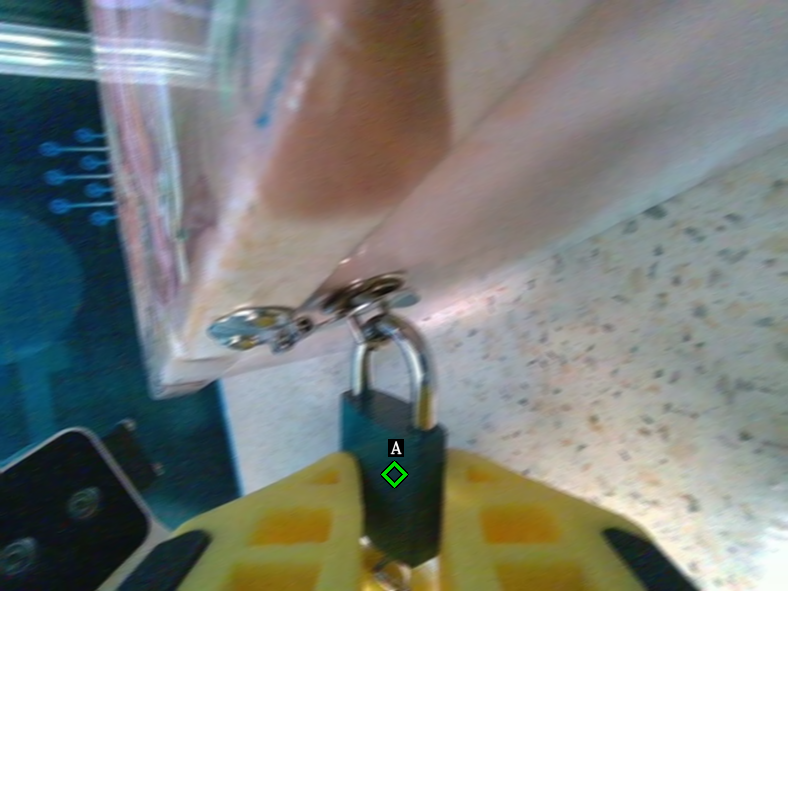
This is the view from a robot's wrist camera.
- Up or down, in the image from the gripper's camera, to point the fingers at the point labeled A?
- Up
